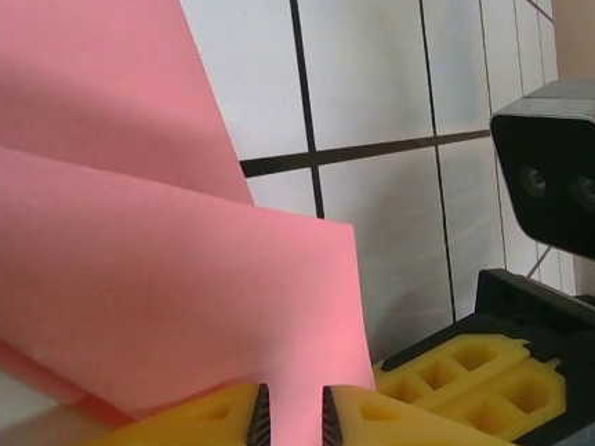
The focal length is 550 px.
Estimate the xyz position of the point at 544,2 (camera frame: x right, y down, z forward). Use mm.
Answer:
(231, -207, 506)

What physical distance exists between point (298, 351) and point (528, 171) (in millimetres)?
84

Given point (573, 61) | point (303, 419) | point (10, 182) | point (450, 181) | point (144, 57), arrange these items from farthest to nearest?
1. point (573, 61)
2. point (450, 181)
3. point (303, 419)
4. point (144, 57)
5. point (10, 182)

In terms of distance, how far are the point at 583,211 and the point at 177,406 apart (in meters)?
0.109

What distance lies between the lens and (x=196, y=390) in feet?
0.300

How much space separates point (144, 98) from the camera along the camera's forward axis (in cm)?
9.7

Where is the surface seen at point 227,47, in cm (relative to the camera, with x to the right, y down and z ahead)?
(-1.5, -3.8, 11.8)

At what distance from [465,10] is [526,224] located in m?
0.161

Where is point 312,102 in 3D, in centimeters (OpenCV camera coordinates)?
(0.4, -3.2, 14.6)

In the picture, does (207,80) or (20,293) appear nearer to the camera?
(20,293)

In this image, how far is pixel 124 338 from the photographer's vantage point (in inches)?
3.23

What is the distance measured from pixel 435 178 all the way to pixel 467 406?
0.374 ft

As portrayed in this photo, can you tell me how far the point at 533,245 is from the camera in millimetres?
394

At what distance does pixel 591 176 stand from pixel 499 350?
51 mm

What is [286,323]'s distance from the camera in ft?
0.344

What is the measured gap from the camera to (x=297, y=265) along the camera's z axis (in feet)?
0.345

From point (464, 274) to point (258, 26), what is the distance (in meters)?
0.167

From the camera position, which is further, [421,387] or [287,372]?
[421,387]

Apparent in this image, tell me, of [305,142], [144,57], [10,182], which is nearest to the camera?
[10,182]

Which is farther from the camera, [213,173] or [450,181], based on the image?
[450,181]

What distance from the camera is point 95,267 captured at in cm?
7.8

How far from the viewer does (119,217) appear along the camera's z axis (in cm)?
8.1

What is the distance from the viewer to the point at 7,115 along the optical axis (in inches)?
3.00
